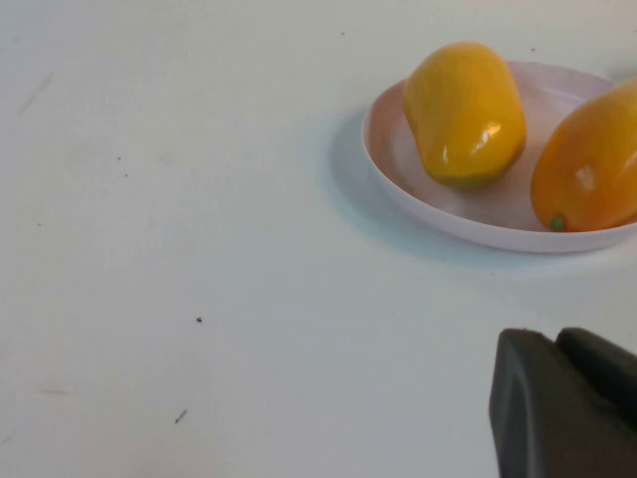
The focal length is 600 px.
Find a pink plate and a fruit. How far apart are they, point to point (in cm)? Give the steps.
Pink plate: pixel (494, 216), depth: about 32.2 cm
Fruit: pixel (461, 97), depth: about 30.6 cm
Offset across the image: about 6.3 cm
Depth offset = 32.2 - 30.6 = 1.6 cm
Total distance = sqrt(offset across the image^2 + depth offset^2) = sqrt(6.3^2 + 1.6^2) = 6.5 cm
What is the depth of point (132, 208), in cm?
34.7
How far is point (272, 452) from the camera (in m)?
0.233
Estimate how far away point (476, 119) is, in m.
0.297
